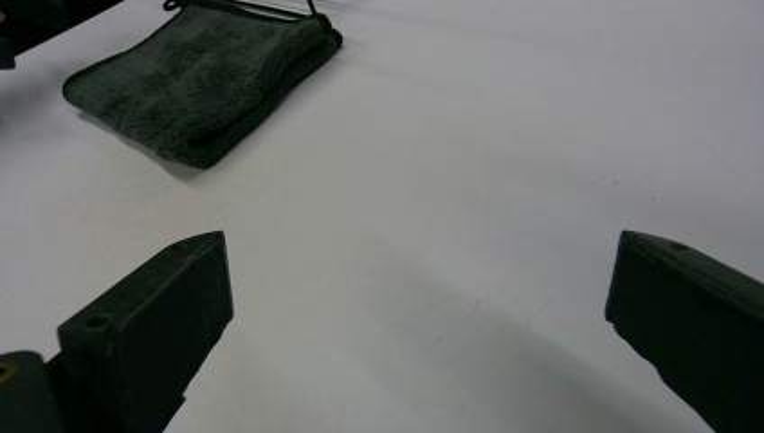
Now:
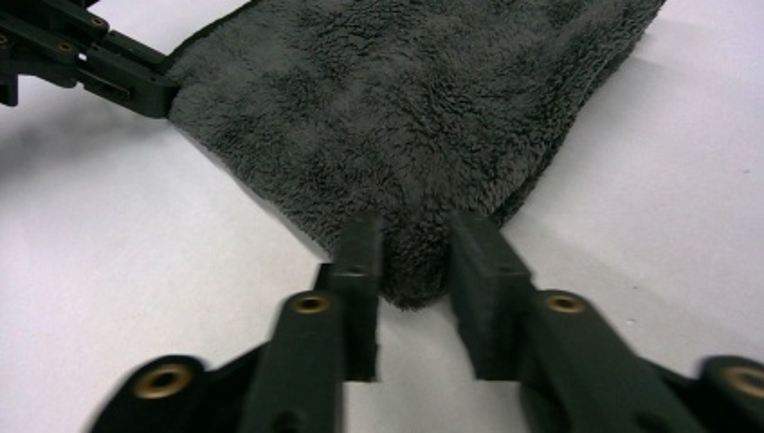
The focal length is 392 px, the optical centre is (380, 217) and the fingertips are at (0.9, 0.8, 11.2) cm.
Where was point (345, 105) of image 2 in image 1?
[177, 84]
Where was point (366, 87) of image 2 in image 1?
[190, 77]
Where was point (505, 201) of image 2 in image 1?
[239, 116]
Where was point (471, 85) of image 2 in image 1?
[241, 70]
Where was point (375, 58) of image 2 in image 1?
[197, 62]
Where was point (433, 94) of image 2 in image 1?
[215, 73]
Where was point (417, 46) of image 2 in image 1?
[217, 53]
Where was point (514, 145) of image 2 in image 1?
[242, 90]
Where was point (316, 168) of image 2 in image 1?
[152, 112]
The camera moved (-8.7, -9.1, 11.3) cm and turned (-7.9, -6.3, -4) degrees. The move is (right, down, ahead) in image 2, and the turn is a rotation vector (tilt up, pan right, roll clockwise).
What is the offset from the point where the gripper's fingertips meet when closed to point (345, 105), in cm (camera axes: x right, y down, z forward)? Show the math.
Same point in image 1: (177, 84)
Lens distortion: small
Corrected for the turn = (177, 84) rotated by (7.9, 6.3, 4) degrees = (230, 16)
Parallax in x = 230 - 345 = -115 px
Pixels from centre = 230 - 380 = -150 px
Depth = (focal length × move right - pixels from centre × move ahead) / parallax = (392 × (-8.7) - (-150) × 11.3) / (-115) = (-3410.4 - (-1695)) / (-115) = -1715.4 / (-115) = 14.9 cm
Right of the camera = (x - centre x) × depth / focal length = (345 - 380) × 14.9 / 392 = -1.3 cm
Down from the camera = (y - centre y) × depth / focal length = (105 - 217) × 14.9 / 392 = -4.3 cm
From the fingertips = (right, down, depth) - fingertips = (-1.3, -4.3, 14.9) - (0.9, 0.8, 11.2) = (-2.2, -5.1, 3.7) cm
Would the fingertips close on that exact spot? no
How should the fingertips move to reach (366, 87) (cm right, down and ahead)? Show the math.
Same point in image 1: (190, 77)
Lens distortion: small
Corrected for the turn = (190, 77) rotated by (7.9, 6.3, 4) degrees = (243, 9)
Parallax in x = 243 - 366 = -123 px
Pixels from centre = 243 - 380 = -137 px
Depth = (focal length × move right - pixels from centre × move ahead) / parallax = (392 × (-8.7) - (-137) × 11.3) / (-123) = (-3410.4 - (-1548.1)) / (-123) = -1862.3 / (-123) = 15.1 cm
Right of the camera = (x - centre x) × depth / focal length = (366 - 380) × 15.1 / 392 = -0.5 cm
Down from the camera = (y - centre y) × depth / focal length = (87 - 217) × 15.1 / 392 = -5.0 cm
From the fingertips = (right, down, depth) - fingertips = (-0.5, -5.0, 15.1) - (0.9, 0.8, 11.2) = (-1.4, -5.8, 3.9) cm
Would the fingertips close on that exact spot? no
